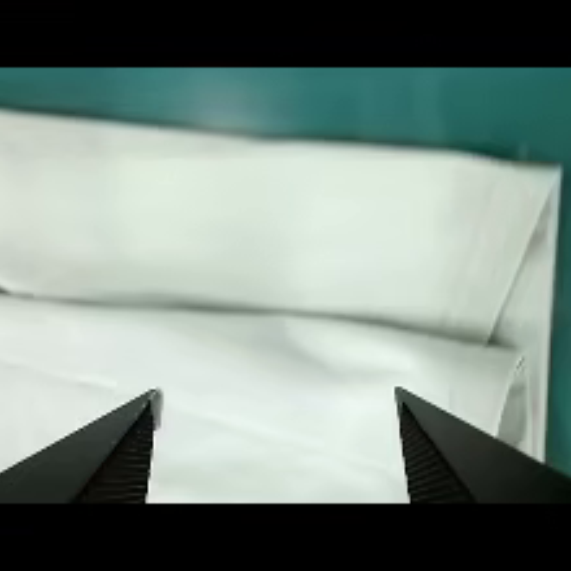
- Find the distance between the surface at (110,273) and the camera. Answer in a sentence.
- Looking through the camera, the surface at (110,273) is about 0.321 m away.
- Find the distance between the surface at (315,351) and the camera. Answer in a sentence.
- Looking through the camera, the surface at (315,351) is about 0.298 m away.
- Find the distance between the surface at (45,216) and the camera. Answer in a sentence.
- Looking through the camera, the surface at (45,216) is about 0.325 m away.
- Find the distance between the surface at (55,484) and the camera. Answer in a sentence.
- Looking through the camera, the surface at (55,484) is about 0.104 m away.
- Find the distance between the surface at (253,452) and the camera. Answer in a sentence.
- Looking through the camera, the surface at (253,452) is about 0.315 m away.
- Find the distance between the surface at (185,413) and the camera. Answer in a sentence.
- Looking through the camera, the surface at (185,413) is about 0.319 m away.
